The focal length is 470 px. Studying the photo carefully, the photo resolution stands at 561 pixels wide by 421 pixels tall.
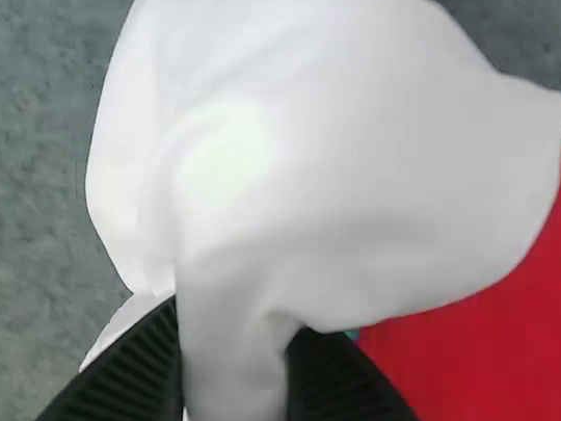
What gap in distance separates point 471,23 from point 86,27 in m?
0.220

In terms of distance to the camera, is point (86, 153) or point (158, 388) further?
point (86, 153)

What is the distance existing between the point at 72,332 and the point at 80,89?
14.2cm

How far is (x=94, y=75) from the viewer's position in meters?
0.270

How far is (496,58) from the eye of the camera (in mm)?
275

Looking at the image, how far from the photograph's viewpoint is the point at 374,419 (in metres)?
0.085

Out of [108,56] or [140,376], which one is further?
[108,56]

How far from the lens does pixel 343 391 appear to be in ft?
0.300

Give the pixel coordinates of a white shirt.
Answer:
(313, 162)

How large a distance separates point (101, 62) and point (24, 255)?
0.395 feet

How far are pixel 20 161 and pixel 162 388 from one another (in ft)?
0.748

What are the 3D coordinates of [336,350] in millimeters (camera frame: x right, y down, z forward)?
(12, 31, 104)

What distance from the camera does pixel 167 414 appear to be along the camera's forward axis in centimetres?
8.7

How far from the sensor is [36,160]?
10.64 inches

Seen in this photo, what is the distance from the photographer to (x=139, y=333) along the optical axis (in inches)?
4.09

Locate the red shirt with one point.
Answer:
(488, 369)

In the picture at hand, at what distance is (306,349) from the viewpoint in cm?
10.5

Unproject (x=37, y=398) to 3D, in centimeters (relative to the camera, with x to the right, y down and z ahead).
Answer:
(-14.5, 11.2, 27.4)
